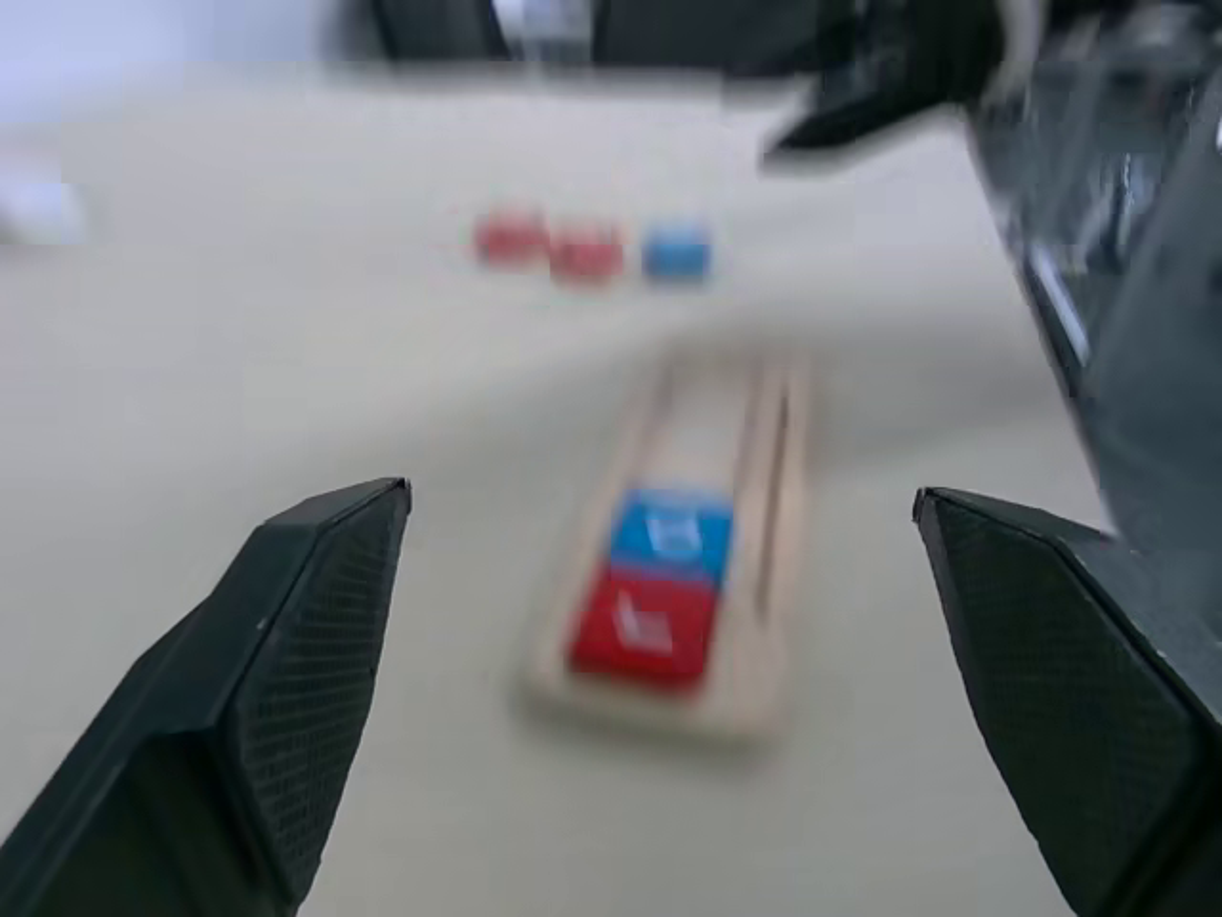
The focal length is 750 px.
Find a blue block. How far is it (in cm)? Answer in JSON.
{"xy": [673, 533], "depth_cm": 20.4}
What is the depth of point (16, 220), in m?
0.428
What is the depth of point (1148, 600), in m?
0.065
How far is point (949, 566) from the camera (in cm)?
9.5
